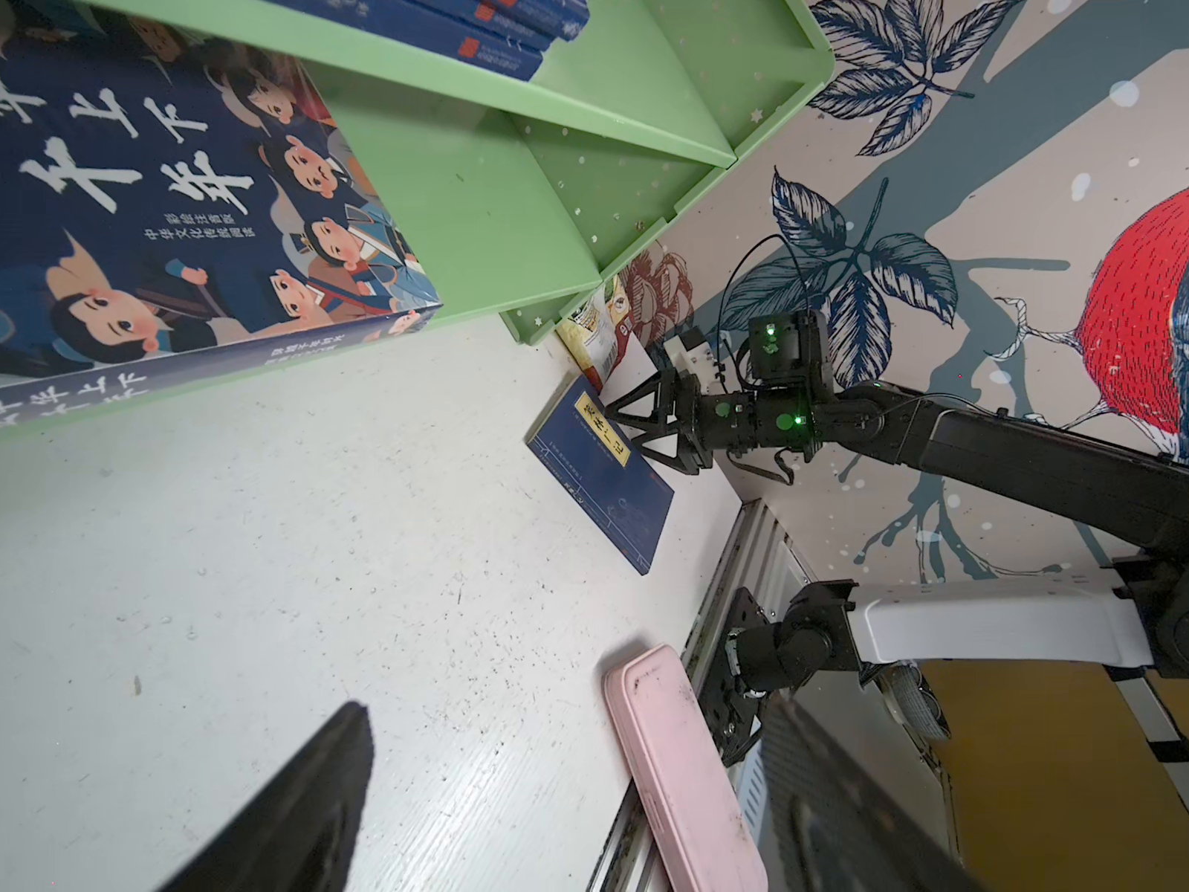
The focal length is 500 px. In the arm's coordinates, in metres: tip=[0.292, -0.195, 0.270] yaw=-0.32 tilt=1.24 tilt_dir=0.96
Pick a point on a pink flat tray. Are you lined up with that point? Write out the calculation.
Pink flat tray: at (681, 771)
Going straight down, the gripper lands at: (225, 811)
Error right in the picture ≈ 0.325 m
Error up in the picture ≈ 0.035 m
Picture right, in the arm's axes = (cos(yaw), sin(yaw)) = (cos(-0.32), sin(-0.32)) = (0.949, -0.315)
Picture up, in the arm's axes = (-sin(yaw), cos(yaw)) = (0.315, 0.949)
Move = error right × picture right + error up × picture up = 0.325 × (0.949, -0.315) + 0.035 × (0.315, 0.949) = (0.319, -0.069) m
Target = tip + move = (0.292, -0.195) + (0.319, -0.069) = (0.611, -0.264) m
Length of the move = √(0.319² + (-0.069)²) = 0.326 m
Lined up (within 0.02 m)? 0.326 ≥ 0.02, so no
